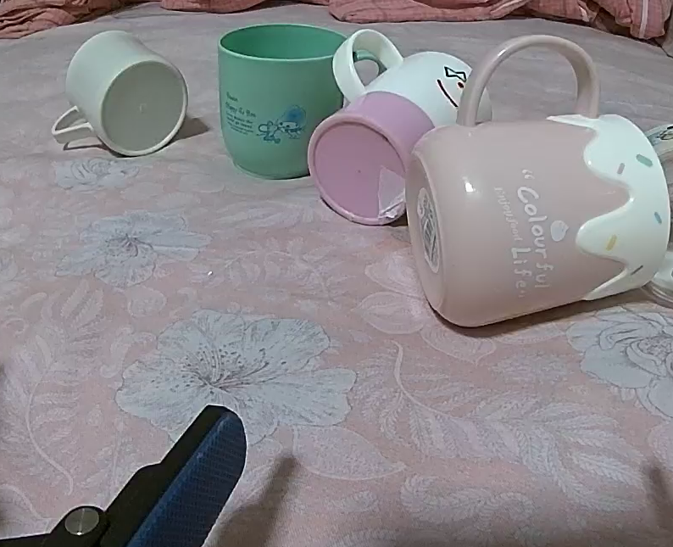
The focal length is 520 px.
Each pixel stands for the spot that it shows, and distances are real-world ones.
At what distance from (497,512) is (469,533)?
1.2 centimetres

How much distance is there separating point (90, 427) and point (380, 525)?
0.117 m

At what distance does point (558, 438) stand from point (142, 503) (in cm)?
14.6

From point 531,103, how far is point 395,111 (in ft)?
1.047

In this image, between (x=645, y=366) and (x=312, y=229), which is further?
(x=312, y=229)

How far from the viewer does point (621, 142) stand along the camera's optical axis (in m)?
0.203

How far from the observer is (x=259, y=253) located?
0.941 ft

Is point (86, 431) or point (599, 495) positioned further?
point (86, 431)

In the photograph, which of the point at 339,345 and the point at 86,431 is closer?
the point at 86,431

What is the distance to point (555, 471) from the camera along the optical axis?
0.515 ft

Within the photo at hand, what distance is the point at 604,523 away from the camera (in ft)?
0.446

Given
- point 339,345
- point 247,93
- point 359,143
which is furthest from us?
point 247,93

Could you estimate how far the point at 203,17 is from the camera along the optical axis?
98.6 cm

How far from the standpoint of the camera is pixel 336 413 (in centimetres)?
18.9

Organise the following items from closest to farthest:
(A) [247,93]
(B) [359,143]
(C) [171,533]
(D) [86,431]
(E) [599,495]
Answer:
(C) [171,533] < (E) [599,495] < (D) [86,431] < (B) [359,143] < (A) [247,93]

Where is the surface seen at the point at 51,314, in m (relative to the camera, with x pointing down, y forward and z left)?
(0.021, 0.240, 0.150)

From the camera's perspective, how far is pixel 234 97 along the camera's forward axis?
360 millimetres

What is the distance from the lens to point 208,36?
809 millimetres

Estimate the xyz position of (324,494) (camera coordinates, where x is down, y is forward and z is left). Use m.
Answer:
(0.070, 0.157, 0.007)

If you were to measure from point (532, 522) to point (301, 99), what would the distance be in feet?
0.997

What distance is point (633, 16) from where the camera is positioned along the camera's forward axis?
1.004m

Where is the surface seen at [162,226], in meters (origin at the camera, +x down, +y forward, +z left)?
(-0.028, 0.315, 0.111)

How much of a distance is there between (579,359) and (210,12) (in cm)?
111.3
